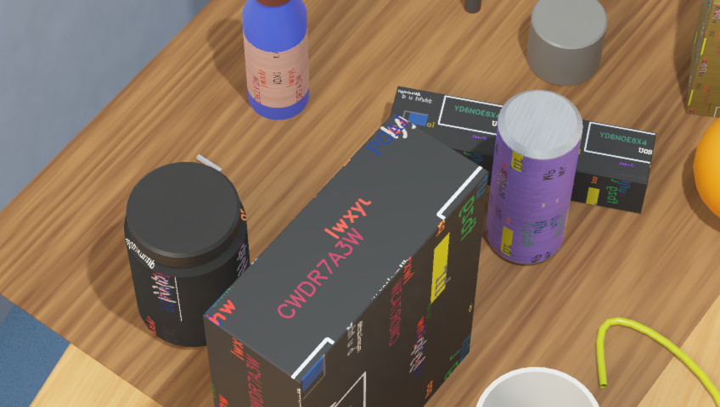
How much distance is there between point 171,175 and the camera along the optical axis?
121.3 cm

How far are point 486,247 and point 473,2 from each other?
20.1 centimetres

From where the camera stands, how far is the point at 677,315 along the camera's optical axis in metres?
1.294

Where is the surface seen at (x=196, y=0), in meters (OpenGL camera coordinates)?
(-0.185, 0.230, -2.214)

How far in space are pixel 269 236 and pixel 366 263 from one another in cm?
27.0

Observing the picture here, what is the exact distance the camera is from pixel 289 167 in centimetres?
135.6

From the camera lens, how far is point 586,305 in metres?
1.298

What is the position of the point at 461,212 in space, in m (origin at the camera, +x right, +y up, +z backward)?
(0.057, -0.005, -1.097)

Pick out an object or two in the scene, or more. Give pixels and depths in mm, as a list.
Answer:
- cylinder (566, 40): 1360 mm
- can (532, 175): 1220 mm

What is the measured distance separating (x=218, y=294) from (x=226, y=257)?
3.4 cm

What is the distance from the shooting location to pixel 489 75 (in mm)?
1400

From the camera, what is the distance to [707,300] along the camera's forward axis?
1.300m

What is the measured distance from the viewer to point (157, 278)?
1.205m

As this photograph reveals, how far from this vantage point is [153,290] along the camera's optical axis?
1.223 metres

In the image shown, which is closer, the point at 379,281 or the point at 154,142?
the point at 379,281

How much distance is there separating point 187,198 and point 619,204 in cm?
31.1

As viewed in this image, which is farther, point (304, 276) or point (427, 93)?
point (427, 93)

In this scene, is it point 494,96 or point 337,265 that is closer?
point 337,265
